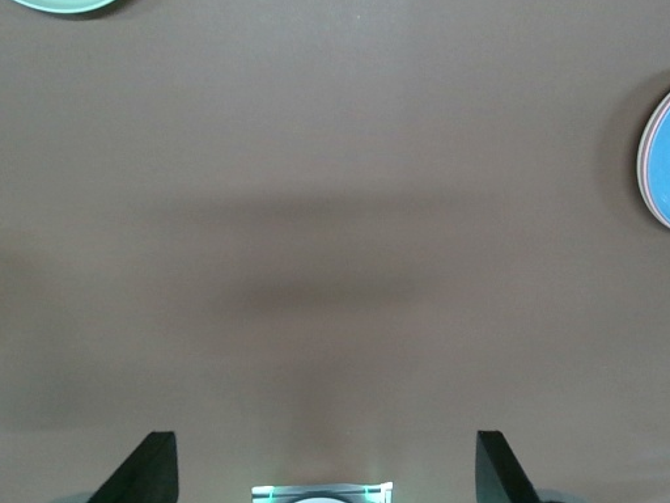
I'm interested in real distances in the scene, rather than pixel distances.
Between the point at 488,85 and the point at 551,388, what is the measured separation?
1.323 ft

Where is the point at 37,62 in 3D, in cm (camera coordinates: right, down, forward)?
(-30.0, -19.1, 52.4)

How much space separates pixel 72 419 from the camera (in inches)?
26.21

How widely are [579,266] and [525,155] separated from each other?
0.160m

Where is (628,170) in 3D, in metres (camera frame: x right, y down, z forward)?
(0.342, -0.094, 0.570)

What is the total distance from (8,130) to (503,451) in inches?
23.42

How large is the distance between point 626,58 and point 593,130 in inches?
3.17

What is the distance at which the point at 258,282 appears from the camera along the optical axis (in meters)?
0.606

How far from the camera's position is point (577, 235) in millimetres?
594

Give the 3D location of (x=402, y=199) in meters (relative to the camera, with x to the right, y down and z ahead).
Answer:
(0.077, -0.059, 0.577)

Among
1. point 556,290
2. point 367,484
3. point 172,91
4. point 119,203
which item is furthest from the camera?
point 367,484

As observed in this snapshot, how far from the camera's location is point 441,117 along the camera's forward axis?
0.548 m

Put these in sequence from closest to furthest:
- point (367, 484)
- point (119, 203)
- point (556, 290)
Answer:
point (119, 203)
point (556, 290)
point (367, 484)

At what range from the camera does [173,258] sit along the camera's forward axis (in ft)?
1.955

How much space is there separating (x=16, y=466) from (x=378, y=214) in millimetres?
584

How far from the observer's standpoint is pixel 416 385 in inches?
25.89

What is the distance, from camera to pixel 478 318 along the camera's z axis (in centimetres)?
62.8

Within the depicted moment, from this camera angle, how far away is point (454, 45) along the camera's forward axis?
20.63 inches

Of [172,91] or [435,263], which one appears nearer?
[172,91]

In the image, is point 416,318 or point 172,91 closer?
point 172,91

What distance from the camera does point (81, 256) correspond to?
0.593 metres

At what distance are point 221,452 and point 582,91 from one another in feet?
2.074

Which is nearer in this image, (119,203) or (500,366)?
(119,203)
